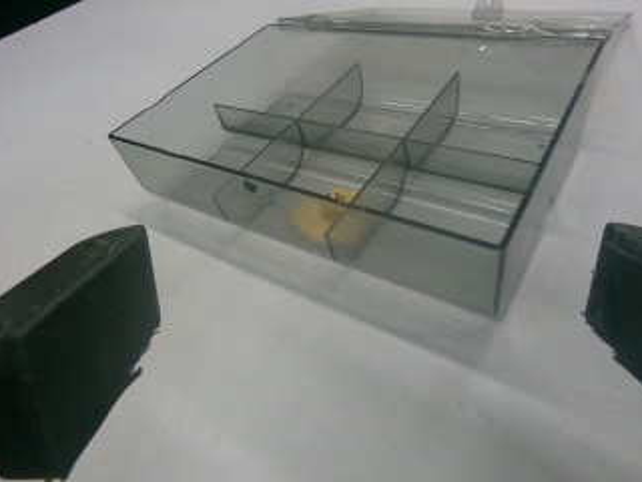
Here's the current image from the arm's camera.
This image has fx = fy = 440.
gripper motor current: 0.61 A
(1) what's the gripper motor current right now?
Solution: The gripper motor current is 0.61 A.
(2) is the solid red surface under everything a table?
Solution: The surface isn't red, it's white or light gray, and I can't tell for sure if it's a table.
(3) whether pixel 171,23 is farther from the viewer than the box at 438,258
Solution: Yes
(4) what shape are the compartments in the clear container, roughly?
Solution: They're roughly rectangular.
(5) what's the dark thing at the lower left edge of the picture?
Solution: It looks like one of the gripper's black fingers.
(6) Please determine how far apart pixel 352,280 and the box at 438,258 are.
Solution: Approximately 5.1 cm.
